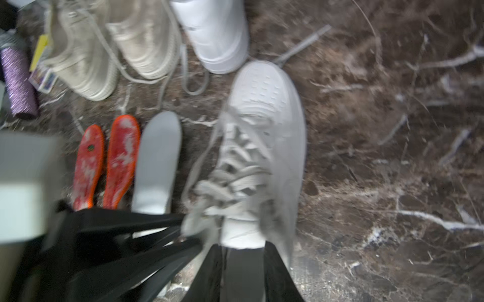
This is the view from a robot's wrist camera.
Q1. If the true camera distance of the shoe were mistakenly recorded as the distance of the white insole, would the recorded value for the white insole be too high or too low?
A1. too low

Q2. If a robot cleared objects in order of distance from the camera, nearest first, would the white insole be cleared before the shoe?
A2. no

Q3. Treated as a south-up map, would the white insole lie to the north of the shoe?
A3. yes

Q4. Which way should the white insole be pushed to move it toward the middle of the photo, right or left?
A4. right

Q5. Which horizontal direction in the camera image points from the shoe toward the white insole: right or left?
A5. left

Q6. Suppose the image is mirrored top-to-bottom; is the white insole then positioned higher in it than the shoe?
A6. yes

